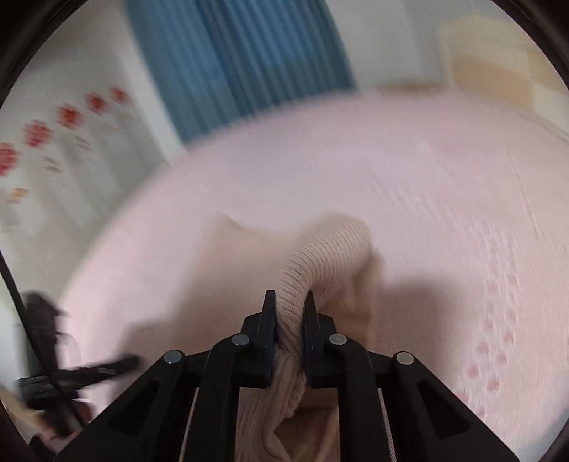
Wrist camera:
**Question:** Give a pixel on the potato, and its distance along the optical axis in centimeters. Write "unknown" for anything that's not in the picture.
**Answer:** unknown

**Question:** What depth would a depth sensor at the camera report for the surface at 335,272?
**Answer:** 14.1 centimetres

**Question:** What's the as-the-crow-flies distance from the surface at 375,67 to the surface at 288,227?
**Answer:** 222.3 centimetres

